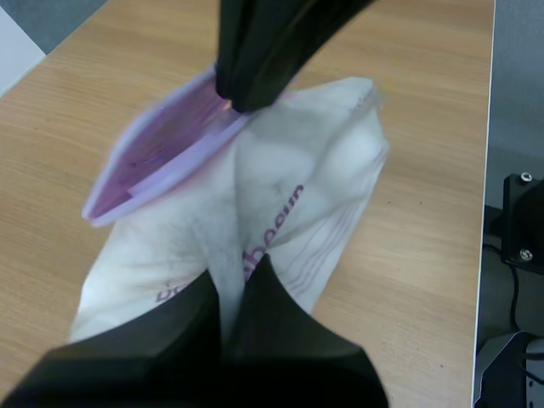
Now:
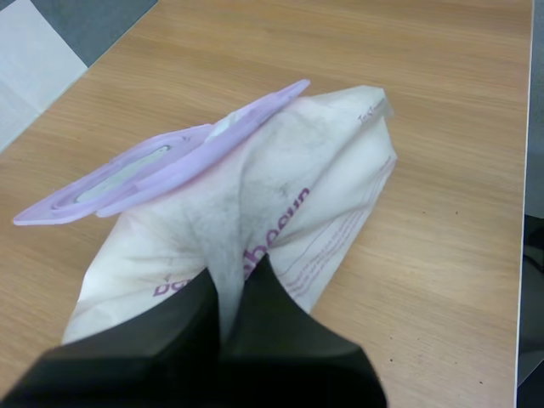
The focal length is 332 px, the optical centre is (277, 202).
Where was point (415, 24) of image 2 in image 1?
[382, 19]
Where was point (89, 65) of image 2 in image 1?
[47, 53]
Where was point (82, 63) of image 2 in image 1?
[39, 50]
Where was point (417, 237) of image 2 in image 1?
[383, 227]
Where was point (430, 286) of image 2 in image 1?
[395, 275]
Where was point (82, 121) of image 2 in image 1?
[39, 111]
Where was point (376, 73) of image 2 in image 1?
[344, 66]
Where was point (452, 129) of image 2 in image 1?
[417, 122]
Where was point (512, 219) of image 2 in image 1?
[472, 209]
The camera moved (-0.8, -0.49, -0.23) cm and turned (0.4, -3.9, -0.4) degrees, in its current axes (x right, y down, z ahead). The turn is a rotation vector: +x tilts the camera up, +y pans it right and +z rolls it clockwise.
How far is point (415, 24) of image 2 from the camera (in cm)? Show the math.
In image 1: (382, 19)
Lens distortion: small
Corrected for the turn = (382, 19) rotated by (-0.4, 3.9, 0.4) degrees = (408, 18)
Parallax in x = 408 - 415 = -7 px, too small to triangulate
Depth by eye ≈ 37.6 cm
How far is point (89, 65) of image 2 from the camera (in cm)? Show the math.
In image 1: (47, 53)
Lens distortion: small
Corrected for the turn = (47, 53) rotated by (-0.4, 3.9, 0.4) degrees = (81, 61)
Parallax in x = 81 - 89 = -8 px, too small to triangulate
Depth by eye ≈ 37.3 cm
